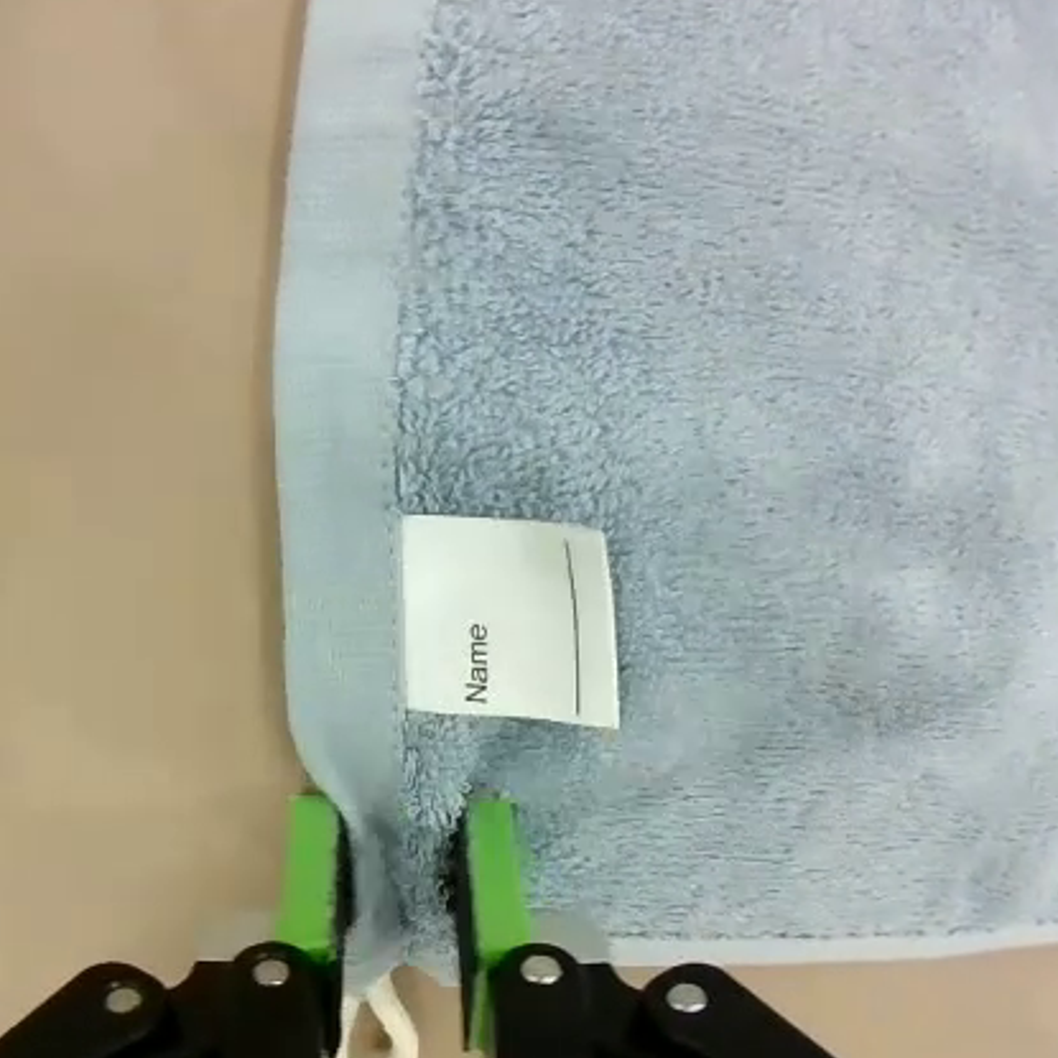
how far away is the towel at (791, 279) from the small white label at (508, 597)
Answer in inches.
Answer: 2.6 inches
Find the true width of the small white label. Answer in inches.
Answer: 1.3 inches
